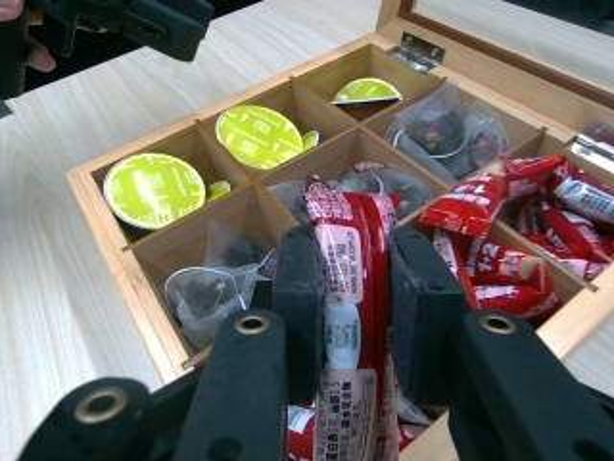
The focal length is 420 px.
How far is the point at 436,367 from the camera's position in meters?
0.08

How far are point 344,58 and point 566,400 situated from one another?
0.28 m

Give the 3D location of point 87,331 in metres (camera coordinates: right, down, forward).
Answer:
(-0.134, 0.062, 0.255)

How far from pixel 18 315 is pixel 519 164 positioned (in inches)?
12.17

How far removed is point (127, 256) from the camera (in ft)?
0.63

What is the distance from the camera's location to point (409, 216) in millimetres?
187

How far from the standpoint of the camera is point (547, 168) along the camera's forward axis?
0.657ft

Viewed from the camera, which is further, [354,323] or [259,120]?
[259,120]

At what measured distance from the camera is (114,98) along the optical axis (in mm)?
426

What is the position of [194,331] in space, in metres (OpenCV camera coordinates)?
(-0.048, 0.043, 0.180)

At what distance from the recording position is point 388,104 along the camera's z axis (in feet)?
0.81

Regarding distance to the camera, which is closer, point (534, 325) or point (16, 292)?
point (534, 325)

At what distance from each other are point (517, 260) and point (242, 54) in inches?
15.24

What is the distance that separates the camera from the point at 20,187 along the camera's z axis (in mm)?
351

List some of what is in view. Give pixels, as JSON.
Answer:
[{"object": "red sachet", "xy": [352, 289]}]

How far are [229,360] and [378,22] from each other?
0.30m

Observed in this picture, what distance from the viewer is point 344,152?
236 mm

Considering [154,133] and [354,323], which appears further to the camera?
[154,133]
